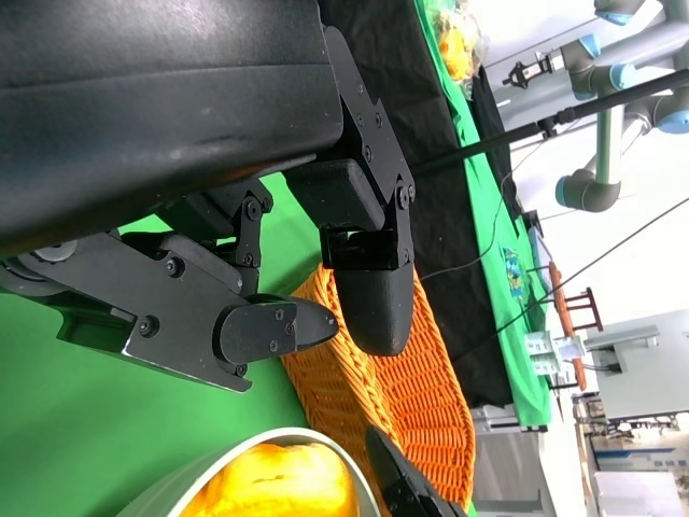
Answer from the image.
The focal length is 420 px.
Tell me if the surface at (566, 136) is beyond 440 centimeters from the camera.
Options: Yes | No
No
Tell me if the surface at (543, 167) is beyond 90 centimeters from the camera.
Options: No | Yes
Yes
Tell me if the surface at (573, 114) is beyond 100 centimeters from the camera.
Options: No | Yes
No
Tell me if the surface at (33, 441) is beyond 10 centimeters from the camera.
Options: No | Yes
Yes
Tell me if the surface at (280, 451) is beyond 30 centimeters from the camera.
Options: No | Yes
No
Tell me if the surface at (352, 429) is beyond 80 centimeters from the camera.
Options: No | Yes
No
